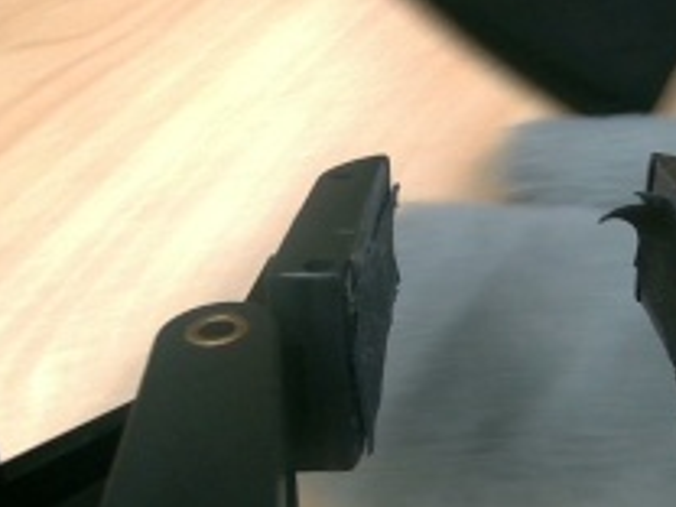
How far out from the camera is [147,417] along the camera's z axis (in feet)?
0.220

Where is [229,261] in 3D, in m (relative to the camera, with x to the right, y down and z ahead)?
(-0.026, 0.002, 0.188)

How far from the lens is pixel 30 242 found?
7.53 inches

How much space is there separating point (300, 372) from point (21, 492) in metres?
0.028

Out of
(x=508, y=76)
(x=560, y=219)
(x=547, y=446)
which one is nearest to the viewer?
(x=547, y=446)

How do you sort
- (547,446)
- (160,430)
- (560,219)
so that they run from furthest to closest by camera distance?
(560,219)
(547,446)
(160,430)

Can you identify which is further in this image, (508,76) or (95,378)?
(508,76)

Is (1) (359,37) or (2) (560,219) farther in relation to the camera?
(1) (359,37)

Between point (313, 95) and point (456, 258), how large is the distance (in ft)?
0.207

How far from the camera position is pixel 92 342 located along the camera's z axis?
0.182 metres

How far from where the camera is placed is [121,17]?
21.4 cm

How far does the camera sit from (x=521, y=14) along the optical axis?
0.657ft

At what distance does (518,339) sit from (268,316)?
0.110 metres

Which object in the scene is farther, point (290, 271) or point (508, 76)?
point (508, 76)

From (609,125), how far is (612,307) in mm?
55

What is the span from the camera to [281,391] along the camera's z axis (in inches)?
2.70

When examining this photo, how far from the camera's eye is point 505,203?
0.628ft

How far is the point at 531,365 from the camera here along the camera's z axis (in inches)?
6.78

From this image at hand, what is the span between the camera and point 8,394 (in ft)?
0.585

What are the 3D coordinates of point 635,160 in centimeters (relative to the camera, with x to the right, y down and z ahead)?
(8.5, -2.7, 19.0)

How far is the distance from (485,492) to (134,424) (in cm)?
11.7

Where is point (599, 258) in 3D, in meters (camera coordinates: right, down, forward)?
(0.070, 0.001, 0.181)

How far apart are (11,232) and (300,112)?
7.8 cm
